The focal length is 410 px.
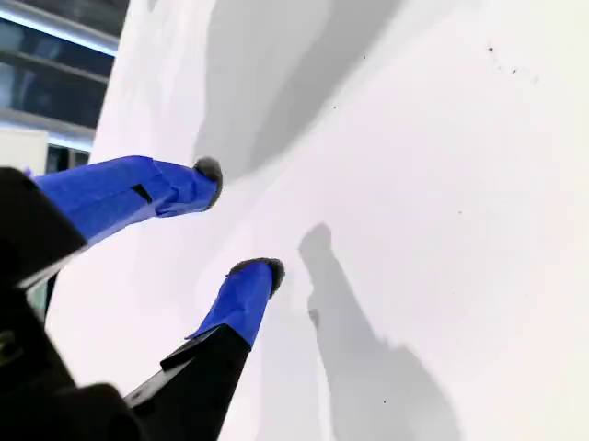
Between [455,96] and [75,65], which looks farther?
[75,65]

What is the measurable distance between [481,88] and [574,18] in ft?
0.077

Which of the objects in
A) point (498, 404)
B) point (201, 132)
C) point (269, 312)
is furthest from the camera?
point (201, 132)

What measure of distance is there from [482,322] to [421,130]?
0.055 metres

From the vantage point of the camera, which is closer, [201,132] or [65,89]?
[201,132]

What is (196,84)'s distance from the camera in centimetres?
29.8

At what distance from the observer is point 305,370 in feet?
0.483

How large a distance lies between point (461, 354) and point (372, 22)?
112 mm

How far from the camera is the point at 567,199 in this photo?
3.36 inches

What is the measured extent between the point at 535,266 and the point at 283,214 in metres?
0.105

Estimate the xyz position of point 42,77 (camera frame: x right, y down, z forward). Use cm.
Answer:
(-123.8, -69.1, 202.3)

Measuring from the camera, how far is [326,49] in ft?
0.547

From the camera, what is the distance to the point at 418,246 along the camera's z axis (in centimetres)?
11.4

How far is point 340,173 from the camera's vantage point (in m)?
0.148

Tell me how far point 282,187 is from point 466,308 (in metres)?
0.100

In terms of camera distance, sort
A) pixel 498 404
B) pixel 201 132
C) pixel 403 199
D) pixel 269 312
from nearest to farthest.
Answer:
pixel 498 404 → pixel 403 199 → pixel 269 312 → pixel 201 132

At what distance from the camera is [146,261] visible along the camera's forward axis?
1.072ft

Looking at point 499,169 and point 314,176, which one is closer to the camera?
point 499,169

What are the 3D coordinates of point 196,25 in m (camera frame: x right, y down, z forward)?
(-0.078, -0.149, 0.319)

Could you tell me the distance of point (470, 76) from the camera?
0.109 metres

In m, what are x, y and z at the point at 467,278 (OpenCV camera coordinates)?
(0.041, 0.014, 0.101)

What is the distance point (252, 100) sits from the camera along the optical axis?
217 millimetres

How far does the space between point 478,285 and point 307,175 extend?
8.4 centimetres
